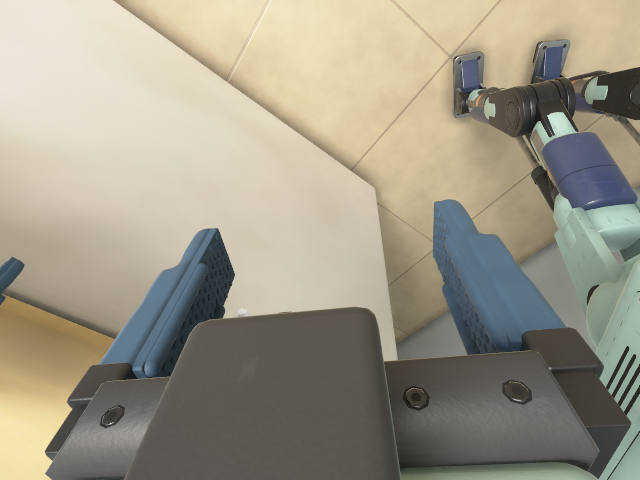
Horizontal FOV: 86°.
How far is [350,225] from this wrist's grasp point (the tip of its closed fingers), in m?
0.688

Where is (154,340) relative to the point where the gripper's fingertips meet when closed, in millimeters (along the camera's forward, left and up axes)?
(-57, 52, -29)

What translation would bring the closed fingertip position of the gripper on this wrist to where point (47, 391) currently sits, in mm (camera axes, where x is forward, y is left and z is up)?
(142, 241, -132)

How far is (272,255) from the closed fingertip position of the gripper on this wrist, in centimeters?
44.4

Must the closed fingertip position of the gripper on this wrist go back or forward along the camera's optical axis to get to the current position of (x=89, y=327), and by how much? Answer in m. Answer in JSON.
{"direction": "forward", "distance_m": 0.194}

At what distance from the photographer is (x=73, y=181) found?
1.469 ft

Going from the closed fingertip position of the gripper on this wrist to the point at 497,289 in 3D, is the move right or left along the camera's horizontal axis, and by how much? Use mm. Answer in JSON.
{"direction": "right", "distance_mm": 46}

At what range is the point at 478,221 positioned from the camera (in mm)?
1204

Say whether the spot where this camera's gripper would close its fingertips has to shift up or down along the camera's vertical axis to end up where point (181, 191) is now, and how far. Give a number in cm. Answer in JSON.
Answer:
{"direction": "up", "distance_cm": 7.9}

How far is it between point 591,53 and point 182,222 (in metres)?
1.064

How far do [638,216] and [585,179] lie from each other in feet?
0.235

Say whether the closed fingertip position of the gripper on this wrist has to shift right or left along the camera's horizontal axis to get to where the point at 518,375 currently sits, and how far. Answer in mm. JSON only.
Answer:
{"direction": "right", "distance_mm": 34}

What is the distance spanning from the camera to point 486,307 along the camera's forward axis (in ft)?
0.305

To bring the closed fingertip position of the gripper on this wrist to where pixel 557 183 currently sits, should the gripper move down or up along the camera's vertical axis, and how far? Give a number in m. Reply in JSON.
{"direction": "up", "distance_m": 0.079}

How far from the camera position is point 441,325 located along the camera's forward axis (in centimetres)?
147.8

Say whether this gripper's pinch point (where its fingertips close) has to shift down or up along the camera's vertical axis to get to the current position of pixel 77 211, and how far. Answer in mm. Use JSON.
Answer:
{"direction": "up", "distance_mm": 35}

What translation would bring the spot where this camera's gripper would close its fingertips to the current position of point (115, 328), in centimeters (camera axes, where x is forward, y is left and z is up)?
(20.6, 22.0, -9.3)

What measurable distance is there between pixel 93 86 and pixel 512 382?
0.737 meters

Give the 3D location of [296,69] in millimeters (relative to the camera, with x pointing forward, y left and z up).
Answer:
(939, 64, 465)

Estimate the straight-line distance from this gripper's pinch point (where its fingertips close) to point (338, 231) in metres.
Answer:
0.630
